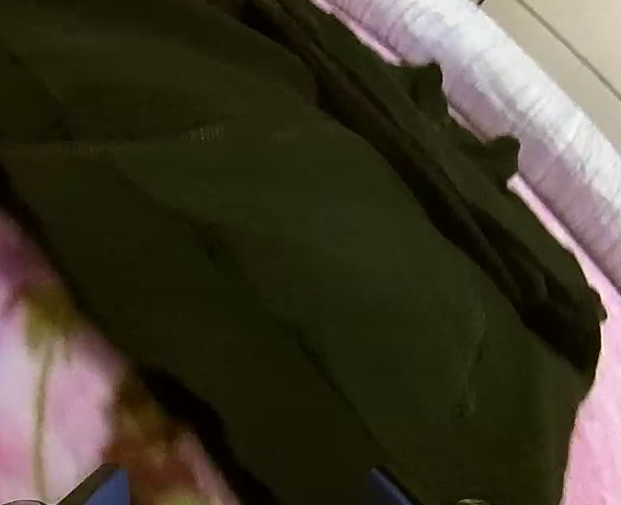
Q: Which of the pale lilac striped rolled quilt at 530,108 and point 583,39 is the camera farther from?
A: It's point 583,39.
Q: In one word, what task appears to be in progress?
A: Folding
Q: Length of the straight line joining point 457,6 and point 529,103? Roughly is fine.
A: I get 179 mm.
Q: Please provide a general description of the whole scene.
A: A large, dark piece of fabric, which appears to be a garment, lies across a pink, floral-patterned cloth. A pale, roll-like padded item runs along the upper right, with a plain beige surface beyond it. The tips of what appears to be a gripper are visible at the bottom edge.
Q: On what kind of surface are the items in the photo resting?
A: A pink floral cloth
Q: depth from camera for point 490,67
Roughly is fine.
A: I'd estimate 822 mm.
